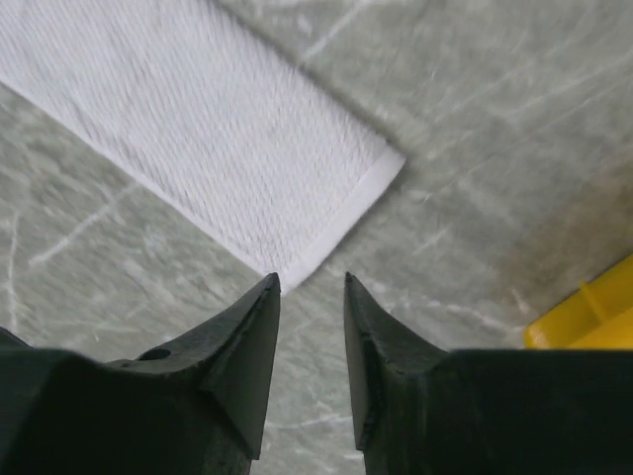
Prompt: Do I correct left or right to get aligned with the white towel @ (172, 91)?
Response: Hmm, left.

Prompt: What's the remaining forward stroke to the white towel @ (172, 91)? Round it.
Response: The white towel @ (172, 91) is 0.13 m ahead.

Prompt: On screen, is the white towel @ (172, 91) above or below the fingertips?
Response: In the image, the white towel @ (172, 91) is above the fingertips.

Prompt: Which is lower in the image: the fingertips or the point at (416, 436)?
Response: The point at (416, 436) is lower in the image.

